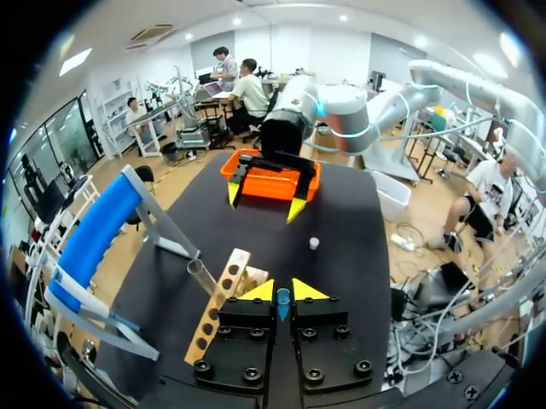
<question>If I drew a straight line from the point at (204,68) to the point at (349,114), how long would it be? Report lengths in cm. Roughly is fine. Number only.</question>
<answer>632</answer>
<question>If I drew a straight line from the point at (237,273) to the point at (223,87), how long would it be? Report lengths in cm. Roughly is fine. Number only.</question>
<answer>290</answer>
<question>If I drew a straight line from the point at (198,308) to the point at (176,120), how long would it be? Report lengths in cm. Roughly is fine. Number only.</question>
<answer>515</answer>
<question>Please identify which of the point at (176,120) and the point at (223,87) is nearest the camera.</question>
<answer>point at (223,87)</answer>
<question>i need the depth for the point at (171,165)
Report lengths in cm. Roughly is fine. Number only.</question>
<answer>219</answer>
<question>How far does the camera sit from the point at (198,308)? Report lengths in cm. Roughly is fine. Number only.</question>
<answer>33</answer>
